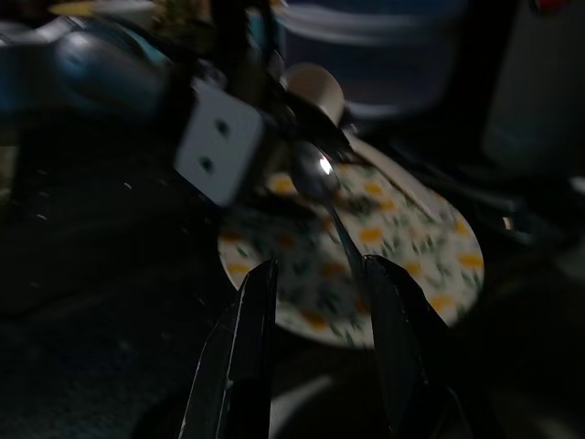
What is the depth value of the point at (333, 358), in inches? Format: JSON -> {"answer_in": 9.1}
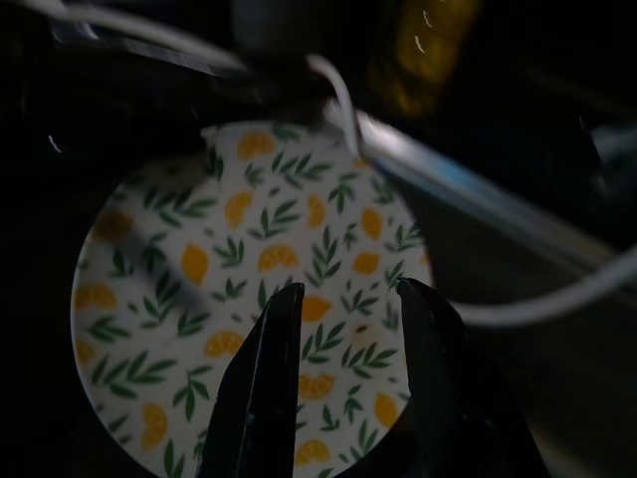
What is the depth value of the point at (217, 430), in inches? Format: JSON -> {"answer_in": 2.6}
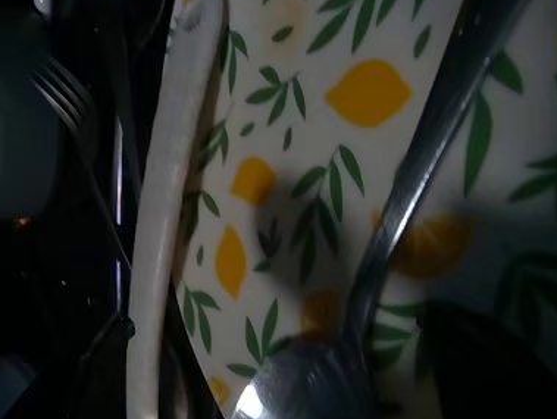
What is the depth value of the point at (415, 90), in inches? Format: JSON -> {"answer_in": 4.5}
